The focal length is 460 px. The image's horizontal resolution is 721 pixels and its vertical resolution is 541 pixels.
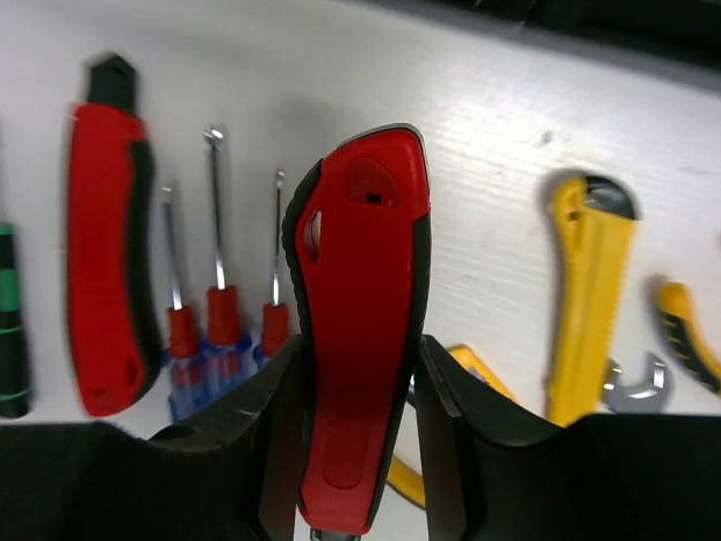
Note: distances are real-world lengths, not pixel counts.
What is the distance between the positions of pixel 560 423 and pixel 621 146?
129 millimetres

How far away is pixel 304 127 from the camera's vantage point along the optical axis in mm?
186

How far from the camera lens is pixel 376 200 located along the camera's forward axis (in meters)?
0.112

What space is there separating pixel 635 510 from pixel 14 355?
0.263m

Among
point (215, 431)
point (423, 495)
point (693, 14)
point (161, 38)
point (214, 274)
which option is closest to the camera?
point (215, 431)

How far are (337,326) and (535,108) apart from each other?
0.122m

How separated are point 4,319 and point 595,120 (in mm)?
273

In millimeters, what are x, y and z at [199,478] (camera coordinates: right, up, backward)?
(-17, -22, -49)

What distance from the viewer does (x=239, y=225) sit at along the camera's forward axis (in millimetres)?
200

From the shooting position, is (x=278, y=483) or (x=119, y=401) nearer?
(x=278, y=483)

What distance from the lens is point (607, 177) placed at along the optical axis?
0.608 feet

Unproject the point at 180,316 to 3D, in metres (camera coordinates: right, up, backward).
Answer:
(-0.080, -0.020, -0.204)

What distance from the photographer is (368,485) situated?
0.146 metres

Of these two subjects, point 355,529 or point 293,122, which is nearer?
point 355,529

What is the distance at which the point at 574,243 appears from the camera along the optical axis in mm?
183

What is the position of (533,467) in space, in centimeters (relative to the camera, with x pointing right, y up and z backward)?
(1.8, -2.0, -4.6)

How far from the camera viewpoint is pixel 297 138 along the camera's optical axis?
0.614ft

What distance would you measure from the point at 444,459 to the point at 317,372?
0.054 metres

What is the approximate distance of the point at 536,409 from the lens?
22.3cm

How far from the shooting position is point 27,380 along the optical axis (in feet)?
0.742

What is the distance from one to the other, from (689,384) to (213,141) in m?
0.244

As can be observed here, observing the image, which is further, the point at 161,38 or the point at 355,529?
the point at 161,38

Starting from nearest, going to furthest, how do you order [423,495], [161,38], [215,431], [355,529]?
[215,431], [355,529], [161,38], [423,495]
